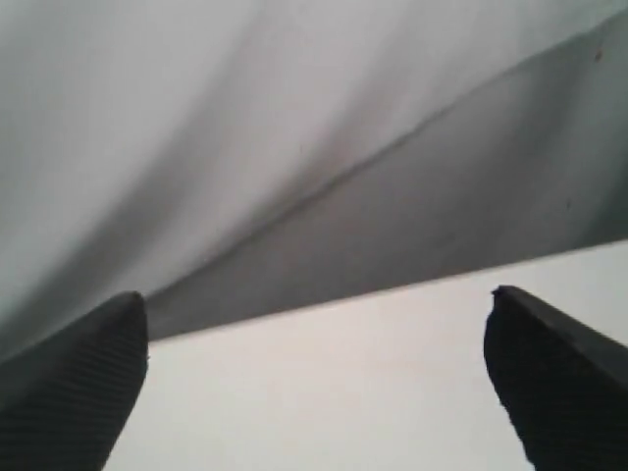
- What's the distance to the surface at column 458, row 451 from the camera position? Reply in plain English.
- The surface at column 458, row 451 appears at a camera distance of 35.9 cm.
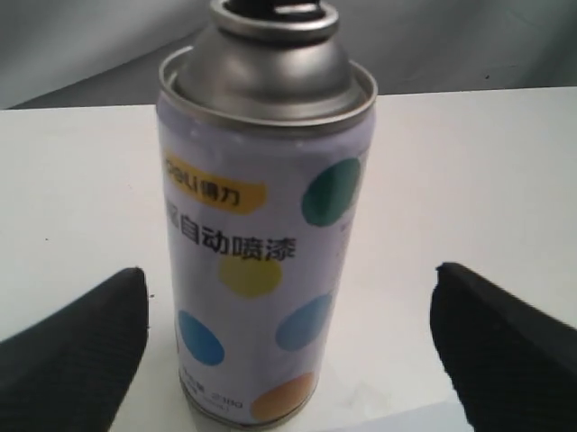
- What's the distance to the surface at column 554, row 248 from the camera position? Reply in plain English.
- The surface at column 554, row 248 appears at a camera distance of 28.6 cm.
